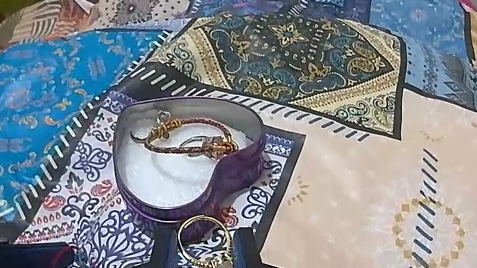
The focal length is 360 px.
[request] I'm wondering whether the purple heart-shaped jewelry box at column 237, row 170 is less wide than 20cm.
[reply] Yes
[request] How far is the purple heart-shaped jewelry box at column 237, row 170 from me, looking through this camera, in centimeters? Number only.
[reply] 21.3
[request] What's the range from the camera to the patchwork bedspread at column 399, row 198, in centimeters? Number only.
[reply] 21.1
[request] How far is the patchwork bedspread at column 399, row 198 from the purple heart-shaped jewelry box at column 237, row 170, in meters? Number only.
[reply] 0.115
